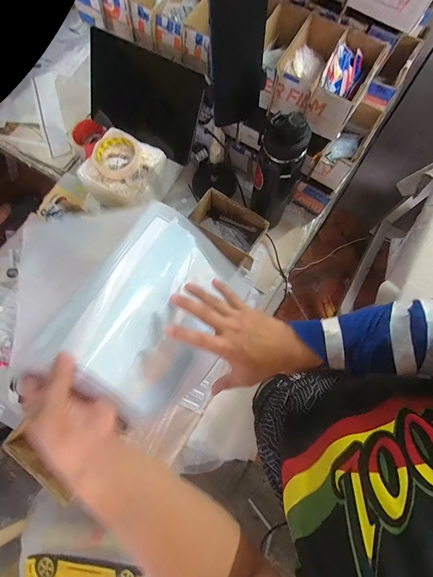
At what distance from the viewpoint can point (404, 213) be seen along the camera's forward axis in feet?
4.018

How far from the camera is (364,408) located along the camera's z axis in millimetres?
461

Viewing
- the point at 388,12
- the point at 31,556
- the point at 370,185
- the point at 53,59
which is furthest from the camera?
the point at 370,185

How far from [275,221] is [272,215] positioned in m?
0.018

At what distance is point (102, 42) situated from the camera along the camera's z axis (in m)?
0.510

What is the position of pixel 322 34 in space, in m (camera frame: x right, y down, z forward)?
(0.203, -0.486, 0.515)

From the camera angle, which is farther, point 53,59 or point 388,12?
point 53,59

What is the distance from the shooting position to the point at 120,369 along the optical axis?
1.075 feet

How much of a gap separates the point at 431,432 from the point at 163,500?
255 millimetres

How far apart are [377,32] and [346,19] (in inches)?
2.42

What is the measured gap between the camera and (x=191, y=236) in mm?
471

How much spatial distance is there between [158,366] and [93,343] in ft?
0.356

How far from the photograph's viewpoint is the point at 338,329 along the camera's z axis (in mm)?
316

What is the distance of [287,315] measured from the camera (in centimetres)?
133.4

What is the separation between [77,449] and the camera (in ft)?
0.825

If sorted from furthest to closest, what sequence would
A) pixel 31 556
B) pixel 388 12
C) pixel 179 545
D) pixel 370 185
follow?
pixel 370 185 → pixel 31 556 → pixel 388 12 → pixel 179 545

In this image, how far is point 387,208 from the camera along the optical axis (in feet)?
4.504

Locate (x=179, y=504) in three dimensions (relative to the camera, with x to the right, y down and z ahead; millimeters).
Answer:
(-39, 225, 280)

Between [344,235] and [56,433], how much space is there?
159.1cm

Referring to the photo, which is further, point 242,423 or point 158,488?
point 242,423

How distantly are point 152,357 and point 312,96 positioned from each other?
1.656 feet

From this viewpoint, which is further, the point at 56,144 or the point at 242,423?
the point at 242,423

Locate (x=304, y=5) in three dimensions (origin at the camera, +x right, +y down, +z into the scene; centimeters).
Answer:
(16.6, -53.3, 50.6)
